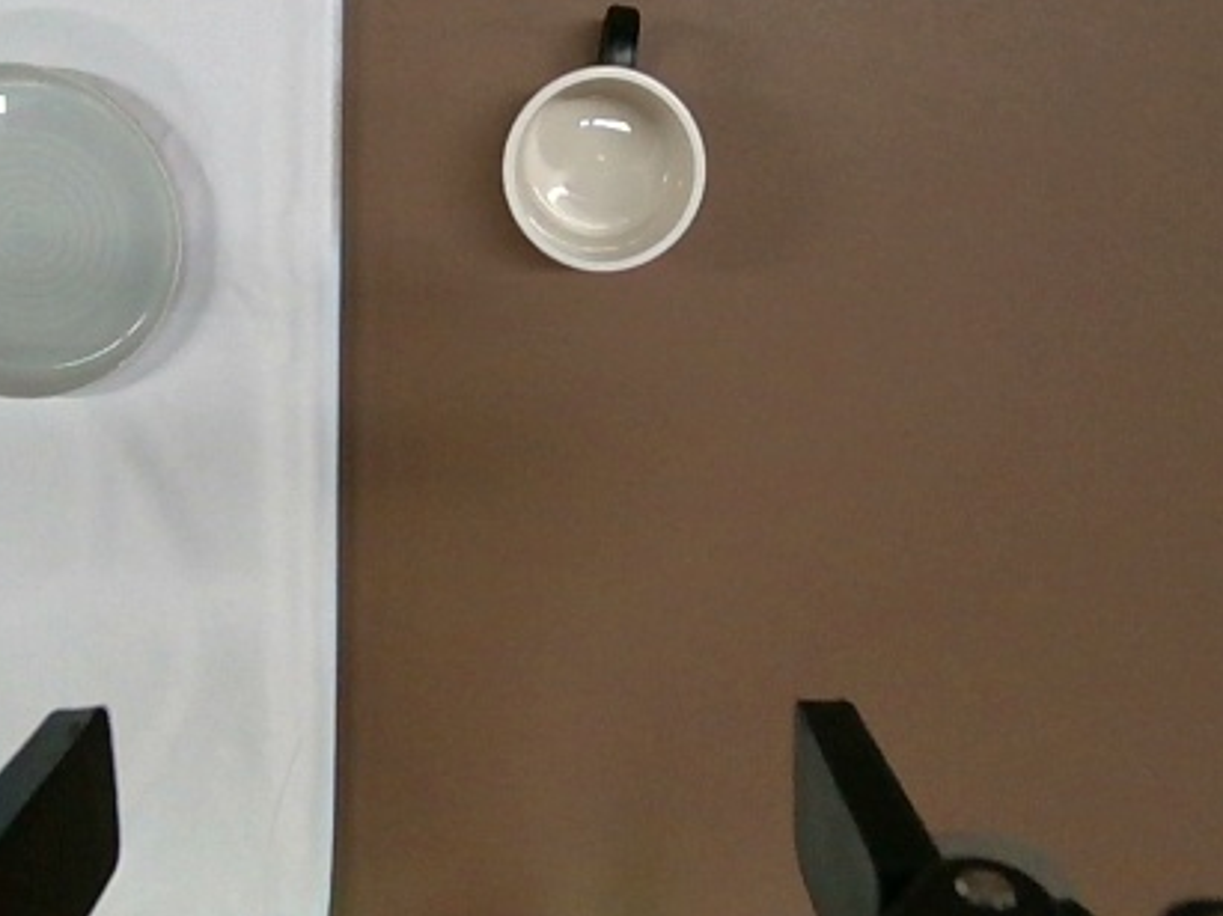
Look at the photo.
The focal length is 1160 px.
(1) If you measured straight from the plate at (10, 194) to the cup at (605, 165) with a ruler, what would you get?
Solution: 32.5 centimetres.
(2) Does the cup at (605, 165) fit in 6.5 centimetres of space side to side?
Solution: No.
(3) Where along the depth axis is the cup at (605, 165), counting from the camera?
Solution: 61.1 centimetres.
